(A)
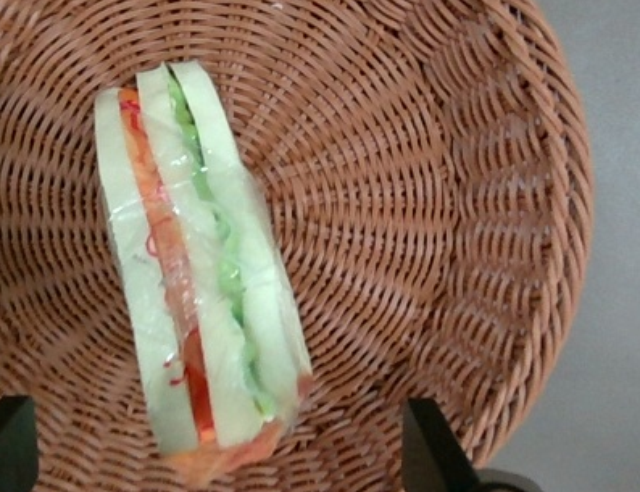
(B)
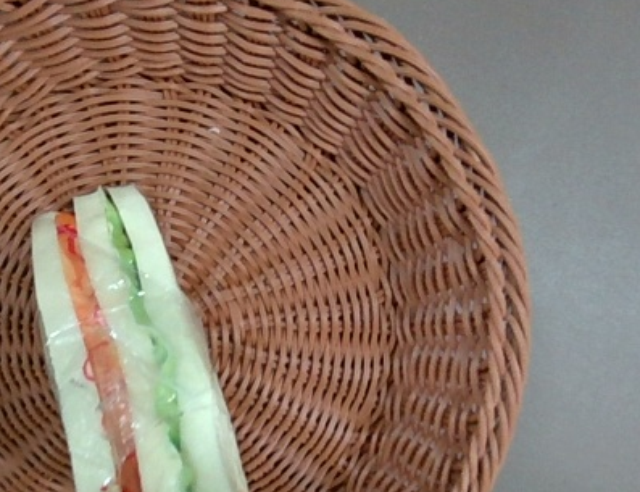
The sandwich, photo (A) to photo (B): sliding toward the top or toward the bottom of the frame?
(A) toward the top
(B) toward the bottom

B

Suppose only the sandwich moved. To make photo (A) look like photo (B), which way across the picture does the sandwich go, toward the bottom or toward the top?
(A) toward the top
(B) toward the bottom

B

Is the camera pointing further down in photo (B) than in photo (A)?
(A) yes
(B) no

B

